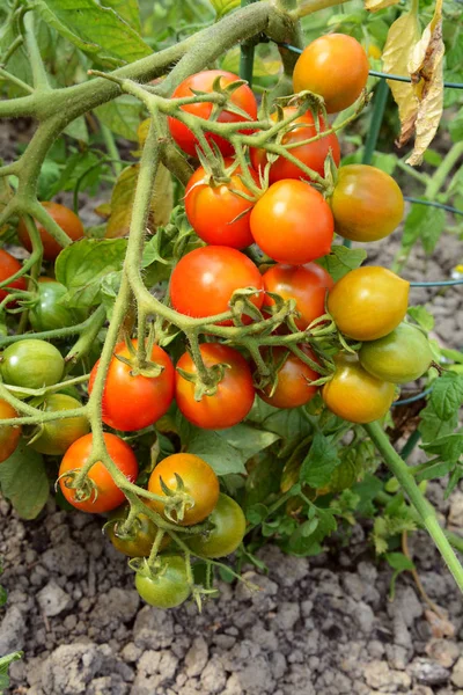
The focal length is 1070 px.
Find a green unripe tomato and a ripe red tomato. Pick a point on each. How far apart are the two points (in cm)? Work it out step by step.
Green unripe tomato: at (397, 355), depth ≈ 52.3 cm
Ripe red tomato: at (212, 282), depth ≈ 50.0 cm
Gap in the image plane ≈ 9.6 cm
Depth gap = 52.3 - 50.0 = 2.3 cm
Straight-line distance = sqrt(gap in the image plane^2 + depth gap^2) = sqrt(9.6^2 + 2.3^2) = 9.9 cm
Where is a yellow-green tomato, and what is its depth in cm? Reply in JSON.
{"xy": [368, 302], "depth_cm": 50.8}
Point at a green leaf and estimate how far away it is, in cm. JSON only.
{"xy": [226, 445], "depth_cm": 58.0}
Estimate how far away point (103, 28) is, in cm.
62.5
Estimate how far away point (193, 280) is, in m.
0.507
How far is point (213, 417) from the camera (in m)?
0.523
